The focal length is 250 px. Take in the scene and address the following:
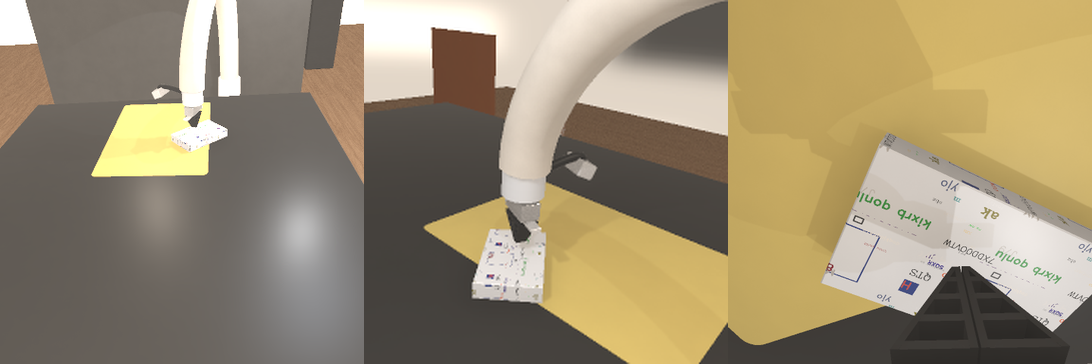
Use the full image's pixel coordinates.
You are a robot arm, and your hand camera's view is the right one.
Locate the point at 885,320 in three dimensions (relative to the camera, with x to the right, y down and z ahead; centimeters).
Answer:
(-1.9, 10.9, 20.1)

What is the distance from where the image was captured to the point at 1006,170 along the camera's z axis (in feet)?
0.467

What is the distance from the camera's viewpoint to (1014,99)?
0.127 m

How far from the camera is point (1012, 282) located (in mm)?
143

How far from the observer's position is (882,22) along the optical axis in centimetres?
11.8

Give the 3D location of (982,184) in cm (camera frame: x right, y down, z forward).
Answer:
(3.9, 0.1, 13.3)

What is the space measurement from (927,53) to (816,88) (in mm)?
59

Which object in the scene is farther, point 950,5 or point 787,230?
point 787,230

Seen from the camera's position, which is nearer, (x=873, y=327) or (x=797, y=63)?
(x=797, y=63)

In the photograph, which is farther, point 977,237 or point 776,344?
point 776,344

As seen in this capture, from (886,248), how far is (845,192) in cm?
4.3

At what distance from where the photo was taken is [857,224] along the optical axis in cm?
13.4

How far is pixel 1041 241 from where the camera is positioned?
0.130m

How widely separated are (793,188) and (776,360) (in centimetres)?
17.5

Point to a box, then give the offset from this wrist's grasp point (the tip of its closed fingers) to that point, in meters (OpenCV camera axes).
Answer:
(961,225), offset (0.003, -0.025, 0.008)

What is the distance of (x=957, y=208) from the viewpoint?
0.413 feet

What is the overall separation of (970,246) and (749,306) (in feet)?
0.588

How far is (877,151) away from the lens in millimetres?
117
